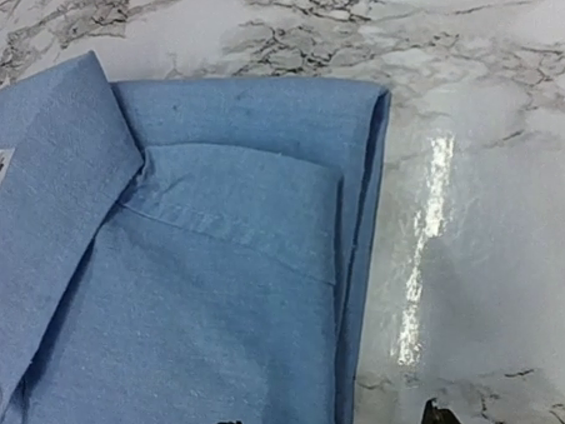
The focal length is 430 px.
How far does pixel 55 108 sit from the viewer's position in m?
0.13

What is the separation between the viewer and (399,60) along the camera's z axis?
12.6cm

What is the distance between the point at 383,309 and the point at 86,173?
0.10 metres

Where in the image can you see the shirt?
(164, 303)

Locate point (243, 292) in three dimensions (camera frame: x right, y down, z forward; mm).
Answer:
(-11, 22, 119)

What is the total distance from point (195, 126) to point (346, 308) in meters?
0.07

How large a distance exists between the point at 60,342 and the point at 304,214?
0.10 metres

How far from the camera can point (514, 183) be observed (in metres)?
0.11

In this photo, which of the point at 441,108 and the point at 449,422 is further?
the point at 441,108

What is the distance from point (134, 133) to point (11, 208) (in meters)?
0.05

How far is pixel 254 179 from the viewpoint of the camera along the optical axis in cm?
12.2

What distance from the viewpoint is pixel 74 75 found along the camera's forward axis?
0.14 m

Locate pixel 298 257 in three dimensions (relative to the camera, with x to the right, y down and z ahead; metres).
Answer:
(0.004, 0.012, 0.116)

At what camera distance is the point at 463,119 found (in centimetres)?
11.6

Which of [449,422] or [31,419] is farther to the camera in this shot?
[31,419]

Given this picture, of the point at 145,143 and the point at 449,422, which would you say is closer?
the point at 449,422

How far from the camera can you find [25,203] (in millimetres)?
133

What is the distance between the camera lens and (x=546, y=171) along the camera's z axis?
10.5 centimetres
